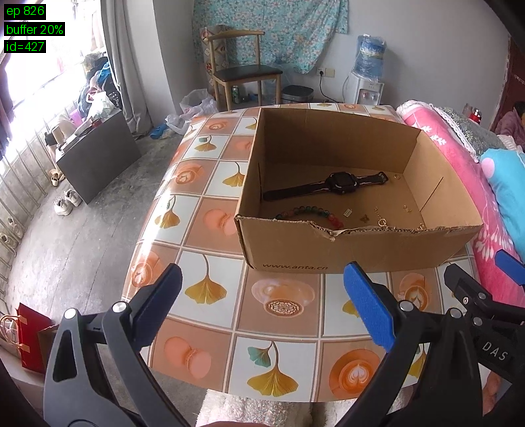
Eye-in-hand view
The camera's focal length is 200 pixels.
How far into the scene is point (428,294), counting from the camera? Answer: It's 8 in away.
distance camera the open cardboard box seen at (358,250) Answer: Maybe 7 in.
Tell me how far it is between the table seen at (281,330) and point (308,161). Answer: That's roughly 11 in.
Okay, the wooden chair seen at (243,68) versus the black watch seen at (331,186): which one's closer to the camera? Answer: The black watch sits closer.
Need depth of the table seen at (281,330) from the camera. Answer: It's 8 in away.
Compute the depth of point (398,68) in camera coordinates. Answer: Approximately 48 in.
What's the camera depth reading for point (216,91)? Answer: I'd estimate 51 in.
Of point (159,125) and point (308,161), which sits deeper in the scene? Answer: That would be point (159,125).
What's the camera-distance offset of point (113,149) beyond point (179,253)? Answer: It's 29 in farther away.
